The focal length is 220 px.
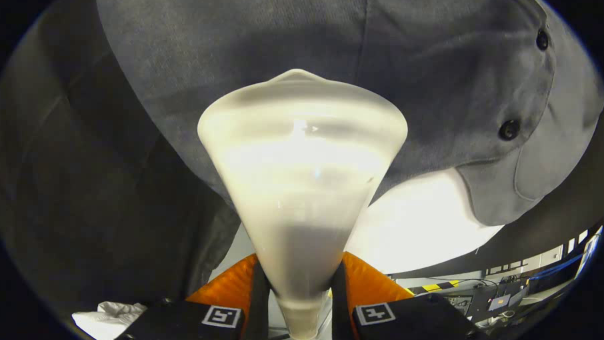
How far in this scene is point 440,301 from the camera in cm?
6.1

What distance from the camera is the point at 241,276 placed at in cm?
10.5

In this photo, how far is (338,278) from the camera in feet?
0.338

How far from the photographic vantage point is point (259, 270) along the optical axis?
0.376 feet

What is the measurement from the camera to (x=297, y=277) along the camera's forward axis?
10.4 centimetres

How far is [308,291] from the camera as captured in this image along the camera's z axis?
105mm

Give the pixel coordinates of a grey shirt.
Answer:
(294, 17)

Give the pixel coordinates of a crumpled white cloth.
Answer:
[111, 317]

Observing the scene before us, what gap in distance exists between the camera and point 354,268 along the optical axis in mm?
113

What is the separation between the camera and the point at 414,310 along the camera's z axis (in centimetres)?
5.9
